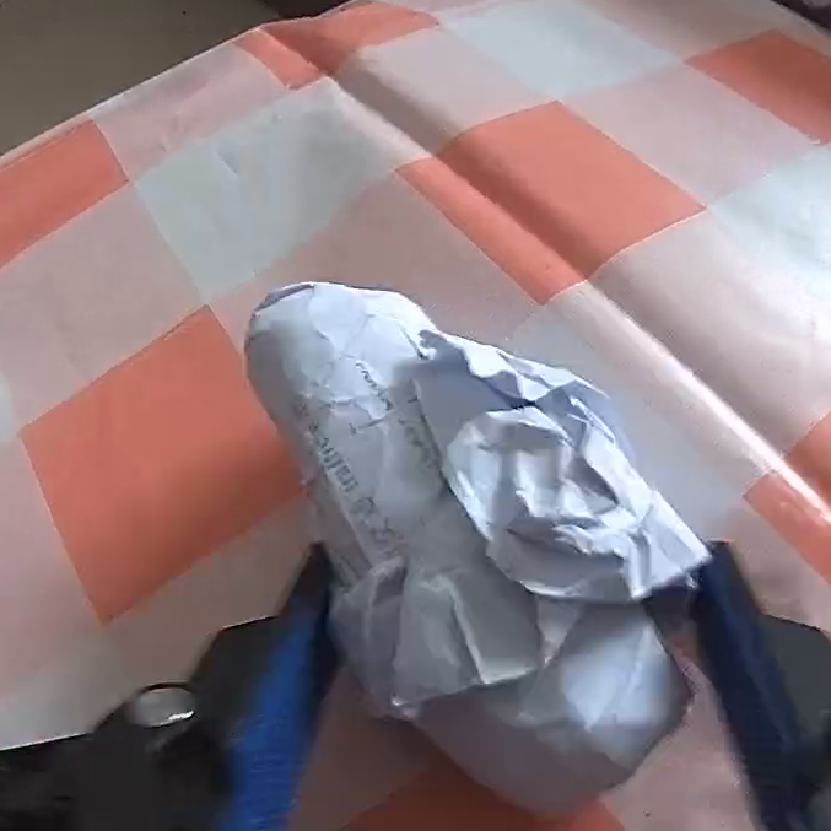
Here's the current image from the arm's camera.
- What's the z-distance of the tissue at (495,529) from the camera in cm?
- around 9.5 cm
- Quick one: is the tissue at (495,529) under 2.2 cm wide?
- no
